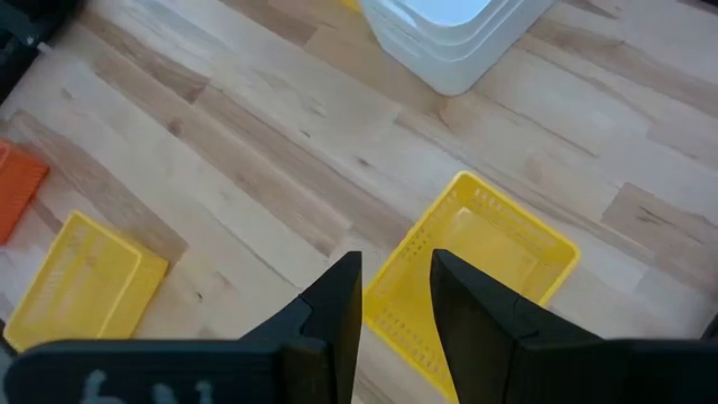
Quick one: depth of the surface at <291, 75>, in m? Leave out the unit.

0.44

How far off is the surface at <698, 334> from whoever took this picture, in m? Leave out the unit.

0.29

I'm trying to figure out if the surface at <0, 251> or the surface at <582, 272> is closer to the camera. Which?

surface at <582, 272>

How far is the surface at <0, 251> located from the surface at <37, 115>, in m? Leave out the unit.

0.20

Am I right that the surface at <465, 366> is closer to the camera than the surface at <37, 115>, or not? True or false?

true

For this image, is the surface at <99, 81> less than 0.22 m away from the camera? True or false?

false

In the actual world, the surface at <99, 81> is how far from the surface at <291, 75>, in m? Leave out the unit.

0.30

